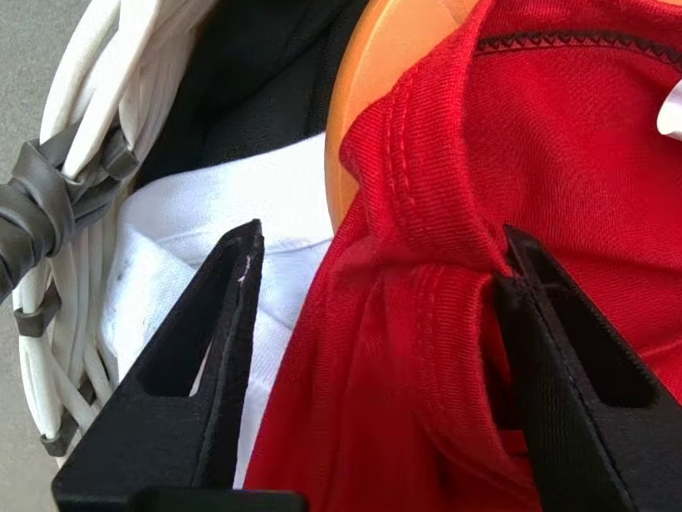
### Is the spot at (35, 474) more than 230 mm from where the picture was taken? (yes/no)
yes

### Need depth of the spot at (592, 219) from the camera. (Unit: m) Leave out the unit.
0.143

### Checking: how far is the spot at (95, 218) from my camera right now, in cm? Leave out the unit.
11.6

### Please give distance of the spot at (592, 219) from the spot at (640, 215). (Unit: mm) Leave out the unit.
14

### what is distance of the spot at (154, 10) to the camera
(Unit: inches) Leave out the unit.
3.8

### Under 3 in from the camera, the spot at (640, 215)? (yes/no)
no

